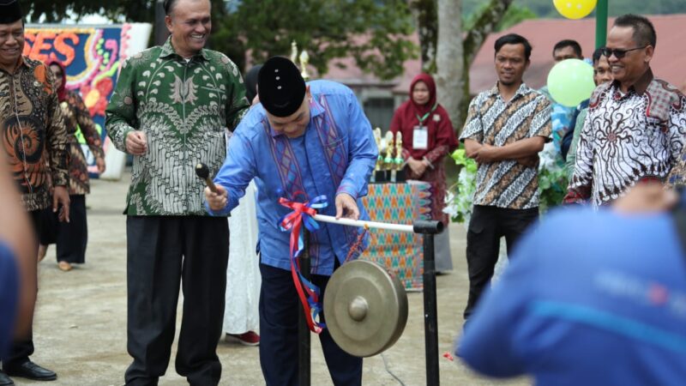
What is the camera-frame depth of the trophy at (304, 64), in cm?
787.3
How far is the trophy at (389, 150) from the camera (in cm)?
893.8
